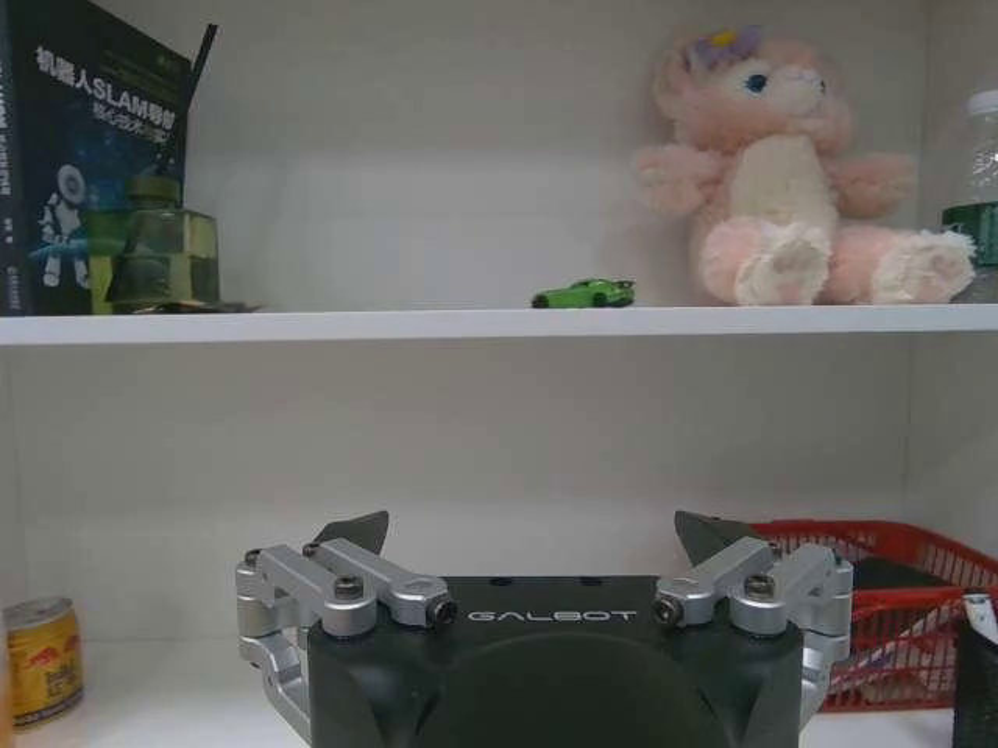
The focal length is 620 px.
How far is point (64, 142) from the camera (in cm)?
47.5
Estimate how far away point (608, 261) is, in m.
0.639
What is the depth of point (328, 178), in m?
0.624
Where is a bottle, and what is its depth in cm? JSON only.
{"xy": [972, 217], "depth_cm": 50.9}
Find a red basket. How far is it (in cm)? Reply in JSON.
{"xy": [902, 663], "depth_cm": 51.8}
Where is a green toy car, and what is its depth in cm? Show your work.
Position in the image: (587, 295)
Opposite edges: (538, 293), (633, 293)
Size in pixels = 633 - 538 = 95 px
Physical size ≈ 7.4 cm
Depth = focal length × physical size / size in pixels = 620 × 7.4 / 95 = 48.3 cm
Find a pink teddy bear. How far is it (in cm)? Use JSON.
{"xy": [760, 116], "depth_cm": 53.0}
